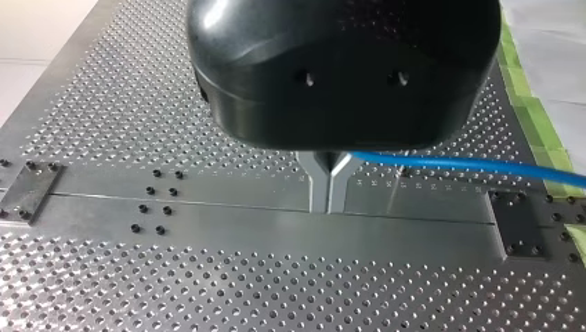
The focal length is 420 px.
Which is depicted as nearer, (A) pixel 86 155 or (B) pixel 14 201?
(B) pixel 14 201

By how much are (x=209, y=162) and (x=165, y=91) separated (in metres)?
0.181

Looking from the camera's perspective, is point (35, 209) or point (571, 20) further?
point (571, 20)

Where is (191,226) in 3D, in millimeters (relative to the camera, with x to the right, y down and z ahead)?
(-132, 58, 520)

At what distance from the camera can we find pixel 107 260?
19.15 inches

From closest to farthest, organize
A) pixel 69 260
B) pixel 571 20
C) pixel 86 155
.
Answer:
pixel 69 260 → pixel 86 155 → pixel 571 20

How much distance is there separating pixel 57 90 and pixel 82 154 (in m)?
0.165

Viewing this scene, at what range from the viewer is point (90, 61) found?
2.424ft

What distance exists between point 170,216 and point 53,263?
13.8 centimetres

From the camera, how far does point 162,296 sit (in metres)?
0.459

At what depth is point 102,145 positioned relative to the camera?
1.991ft

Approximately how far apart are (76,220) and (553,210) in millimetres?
608

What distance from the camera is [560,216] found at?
1.783 feet

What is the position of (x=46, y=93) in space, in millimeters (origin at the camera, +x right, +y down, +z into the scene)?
(-405, -138, 678)

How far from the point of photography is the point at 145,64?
2.420ft

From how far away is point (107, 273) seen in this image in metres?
0.476

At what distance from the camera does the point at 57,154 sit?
1.945 feet
